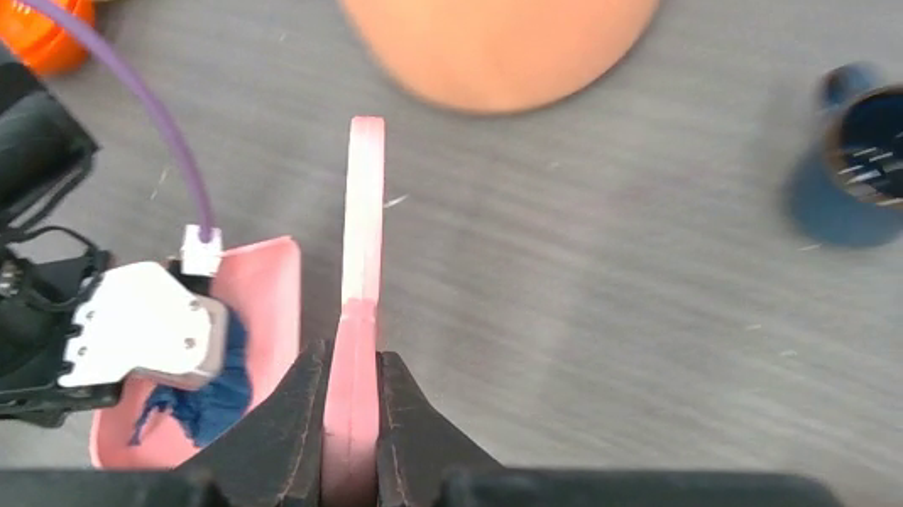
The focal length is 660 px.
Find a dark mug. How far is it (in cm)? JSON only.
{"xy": [848, 181], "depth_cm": 30.8}
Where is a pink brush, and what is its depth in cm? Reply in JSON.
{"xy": [349, 465], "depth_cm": 10.0}
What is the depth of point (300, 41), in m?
0.515
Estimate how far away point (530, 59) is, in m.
0.378
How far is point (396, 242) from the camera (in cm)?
44.6
